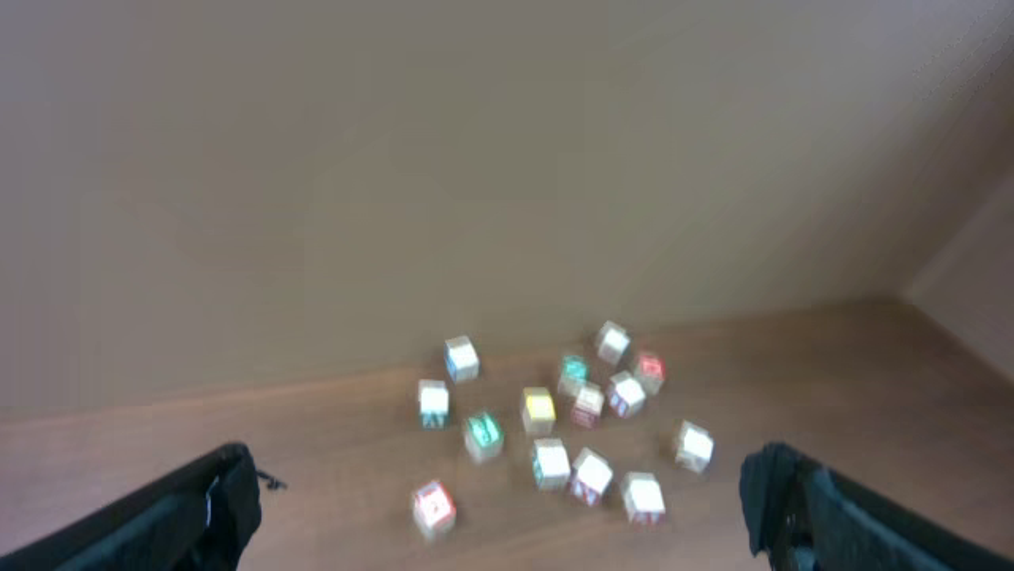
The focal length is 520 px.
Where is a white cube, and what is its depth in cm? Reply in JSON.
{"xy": [460, 351], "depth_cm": 63.8}
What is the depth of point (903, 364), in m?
0.787
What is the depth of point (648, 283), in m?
0.695
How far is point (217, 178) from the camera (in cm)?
42.6
